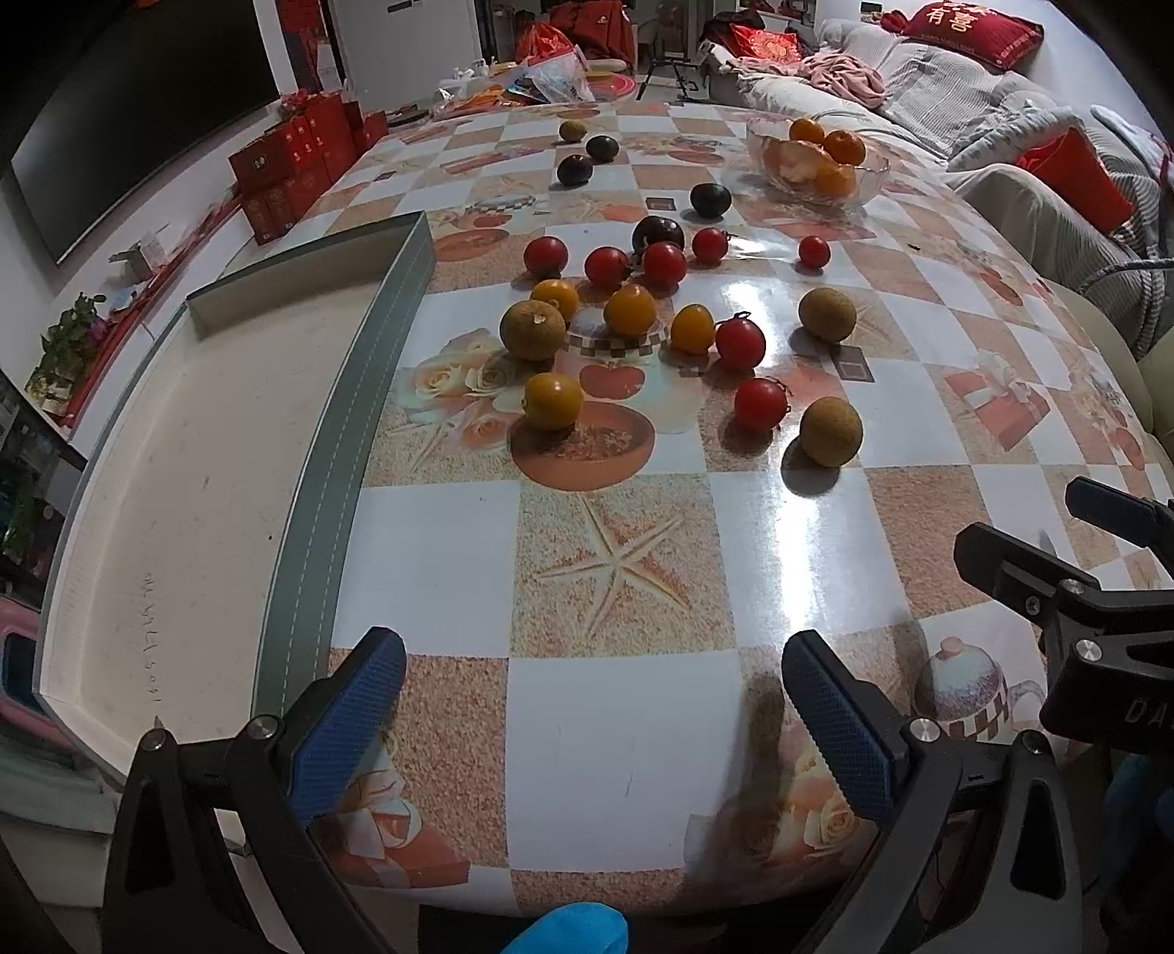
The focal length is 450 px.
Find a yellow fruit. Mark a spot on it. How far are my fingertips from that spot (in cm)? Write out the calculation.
Where the fingertips would meet: at (591, 620), depth ≈ 13.1 cm
Yellow fruit: at (552, 402), depth ≈ 15.2 cm
Forward = object depth − fingertip depth = 15.2 − 13.1 = 2.1 cm
Right of the fingertips ≈ -1.3 cm
Down from the fingertips ≈ -6.9 cm
Distance = √(forward² + right² + down²) = √(2.1² + (-1.3)² + (-6.9)²) = 7.3 cm
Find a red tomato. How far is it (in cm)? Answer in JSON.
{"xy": [666, 266], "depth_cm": 19.4}
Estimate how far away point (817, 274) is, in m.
0.214
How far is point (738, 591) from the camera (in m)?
0.132
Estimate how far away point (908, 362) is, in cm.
18.0
